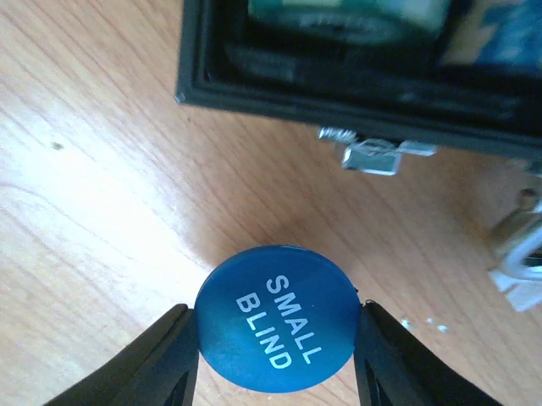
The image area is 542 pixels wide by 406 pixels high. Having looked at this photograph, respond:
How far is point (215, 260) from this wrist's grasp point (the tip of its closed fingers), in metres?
0.031

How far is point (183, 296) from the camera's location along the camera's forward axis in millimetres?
119

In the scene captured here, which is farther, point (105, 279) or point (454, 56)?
point (105, 279)

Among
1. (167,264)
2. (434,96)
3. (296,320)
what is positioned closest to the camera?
(434,96)

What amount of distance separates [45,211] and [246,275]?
70mm

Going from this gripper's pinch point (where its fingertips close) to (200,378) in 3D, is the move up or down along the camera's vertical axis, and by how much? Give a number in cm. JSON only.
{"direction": "down", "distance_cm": 3.6}

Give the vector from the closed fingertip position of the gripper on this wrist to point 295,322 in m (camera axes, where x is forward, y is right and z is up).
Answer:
(-0.001, 0.006, 0.000)

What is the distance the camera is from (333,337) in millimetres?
96

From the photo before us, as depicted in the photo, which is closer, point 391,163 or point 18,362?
point 391,163

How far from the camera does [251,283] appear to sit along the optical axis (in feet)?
0.300

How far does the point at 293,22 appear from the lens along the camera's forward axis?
2.66 inches

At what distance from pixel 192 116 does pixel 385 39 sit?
0.057 metres

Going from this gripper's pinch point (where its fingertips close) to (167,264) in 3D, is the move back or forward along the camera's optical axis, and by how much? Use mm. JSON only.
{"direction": "forward", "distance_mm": 19}

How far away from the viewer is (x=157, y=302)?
4.68 inches

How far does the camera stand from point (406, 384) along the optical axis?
64 mm

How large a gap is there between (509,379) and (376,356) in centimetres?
10.2

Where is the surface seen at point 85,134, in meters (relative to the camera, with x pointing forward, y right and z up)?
(0.100, -0.056, 0.021)

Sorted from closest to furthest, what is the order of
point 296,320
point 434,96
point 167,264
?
point 434,96 → point 296,320 → point 167,264

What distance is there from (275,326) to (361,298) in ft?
0.141

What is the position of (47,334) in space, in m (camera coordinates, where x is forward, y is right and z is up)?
(0.121, -0.083, -0.049)

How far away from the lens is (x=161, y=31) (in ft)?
0.302

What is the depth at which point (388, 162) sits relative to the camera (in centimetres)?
7.6

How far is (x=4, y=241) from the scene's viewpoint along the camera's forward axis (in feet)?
0.357

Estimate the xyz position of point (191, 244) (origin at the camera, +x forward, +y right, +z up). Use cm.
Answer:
(11.3, -2.7, -1.4)

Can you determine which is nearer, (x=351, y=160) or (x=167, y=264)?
(x=351, y=160)

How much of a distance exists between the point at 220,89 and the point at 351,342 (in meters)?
0.077

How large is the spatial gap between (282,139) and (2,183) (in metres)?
0.089
